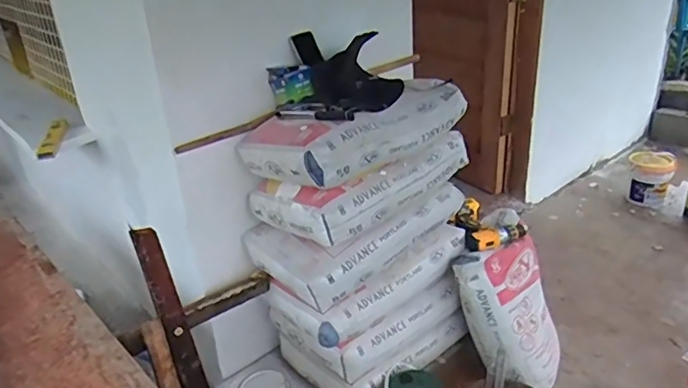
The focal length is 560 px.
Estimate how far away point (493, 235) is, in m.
1.712
